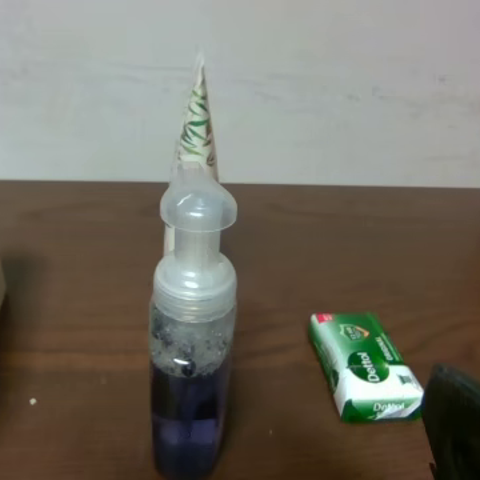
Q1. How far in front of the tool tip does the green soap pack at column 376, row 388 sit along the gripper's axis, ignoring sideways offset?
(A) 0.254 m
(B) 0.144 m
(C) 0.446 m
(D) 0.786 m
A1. (B)

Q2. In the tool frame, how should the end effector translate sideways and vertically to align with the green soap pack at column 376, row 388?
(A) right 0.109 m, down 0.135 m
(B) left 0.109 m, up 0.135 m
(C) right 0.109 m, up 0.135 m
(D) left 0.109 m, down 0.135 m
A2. (A)

